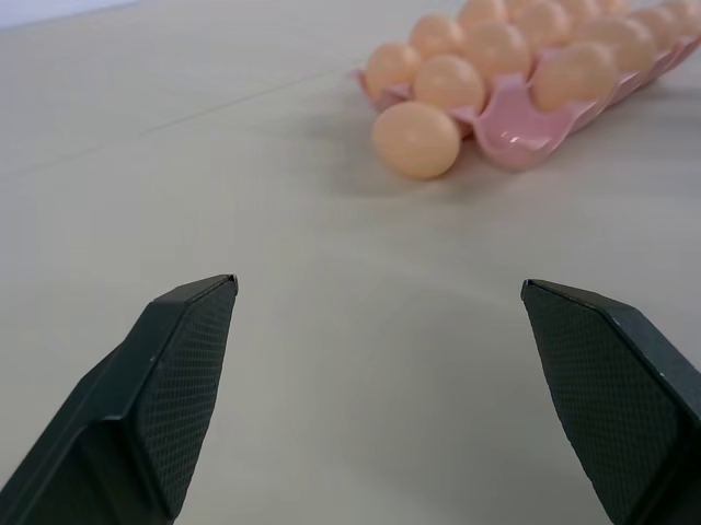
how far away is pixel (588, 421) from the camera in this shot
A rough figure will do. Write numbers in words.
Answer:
eight centimetres
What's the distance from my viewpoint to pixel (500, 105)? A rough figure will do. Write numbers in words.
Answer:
twenty-three centimetres
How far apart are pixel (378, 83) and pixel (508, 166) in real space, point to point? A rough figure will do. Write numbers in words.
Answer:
nine centimetres
